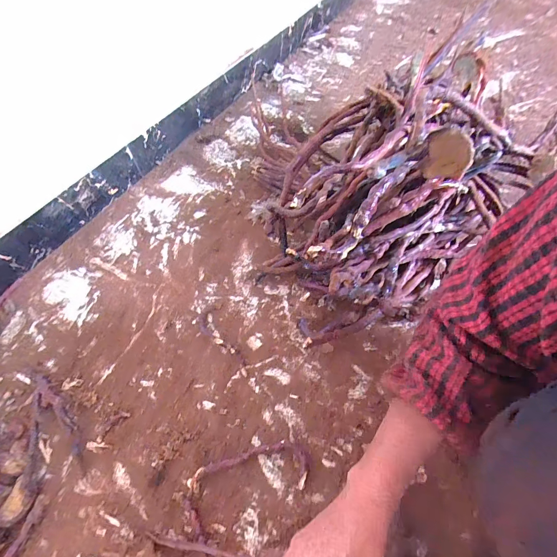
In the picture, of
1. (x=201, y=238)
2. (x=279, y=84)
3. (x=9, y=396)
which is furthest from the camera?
(x=279, y=84)

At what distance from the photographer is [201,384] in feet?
1.66

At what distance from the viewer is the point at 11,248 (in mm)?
614

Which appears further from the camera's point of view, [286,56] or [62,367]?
[286,56]

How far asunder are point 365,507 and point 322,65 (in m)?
1.27

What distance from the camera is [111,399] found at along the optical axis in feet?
1.63

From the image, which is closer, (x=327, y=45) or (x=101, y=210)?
(x=101, y=210)

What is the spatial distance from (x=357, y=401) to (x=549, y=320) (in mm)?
322

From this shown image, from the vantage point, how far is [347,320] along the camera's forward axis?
52.7 centimetres

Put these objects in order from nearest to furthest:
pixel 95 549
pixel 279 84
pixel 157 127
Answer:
pixel 95 549
pixel 157 127
pixel 279 84

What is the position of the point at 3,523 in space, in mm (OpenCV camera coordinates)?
(-355, 317, 409)

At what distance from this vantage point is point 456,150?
0.33 metres

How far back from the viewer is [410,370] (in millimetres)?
319

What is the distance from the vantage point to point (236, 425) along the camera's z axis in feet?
1.54

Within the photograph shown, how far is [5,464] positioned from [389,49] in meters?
1.59

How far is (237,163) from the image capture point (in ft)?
2.69

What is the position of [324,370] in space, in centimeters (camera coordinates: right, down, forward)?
(7.4, 14.8, 51.0)

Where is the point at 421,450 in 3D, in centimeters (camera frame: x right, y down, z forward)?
(13.0, 15.7, 28.8)

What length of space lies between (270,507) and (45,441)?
0.35 m

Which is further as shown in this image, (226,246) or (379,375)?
(226,246)

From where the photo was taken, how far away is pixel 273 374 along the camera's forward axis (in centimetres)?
51.0

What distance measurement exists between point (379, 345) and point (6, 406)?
607mm

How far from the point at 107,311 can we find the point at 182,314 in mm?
145
